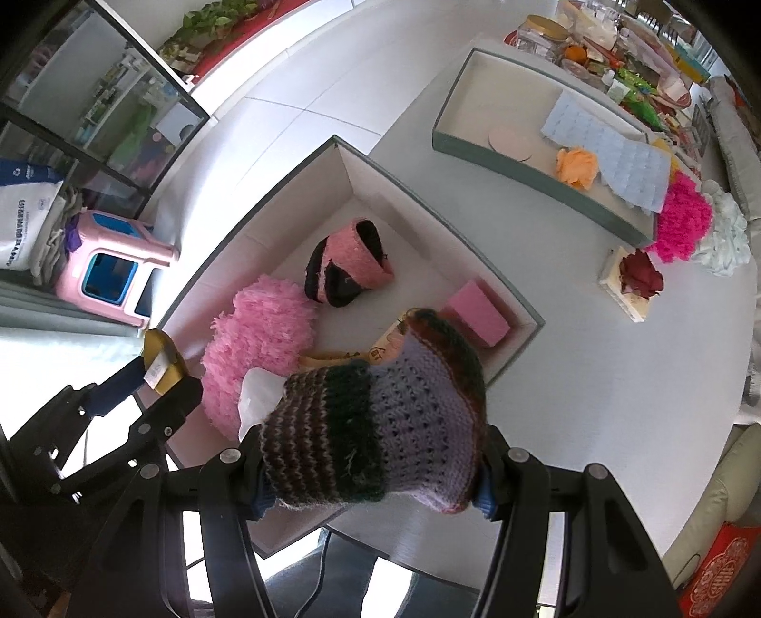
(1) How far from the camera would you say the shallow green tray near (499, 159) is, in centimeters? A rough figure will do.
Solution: That's 25 centimeters.
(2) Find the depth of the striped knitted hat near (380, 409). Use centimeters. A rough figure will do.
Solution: That's 8 centimeters.
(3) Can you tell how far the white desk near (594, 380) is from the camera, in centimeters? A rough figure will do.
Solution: 24 centimeters.
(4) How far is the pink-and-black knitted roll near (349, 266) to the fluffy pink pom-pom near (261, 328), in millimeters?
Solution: It comes to 87 millimeters.
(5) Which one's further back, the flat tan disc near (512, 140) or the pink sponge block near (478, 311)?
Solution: I'd go with the flat tan disc.
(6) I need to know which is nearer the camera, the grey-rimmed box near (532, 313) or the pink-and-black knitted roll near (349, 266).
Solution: Looks like the grey-rimmed box.
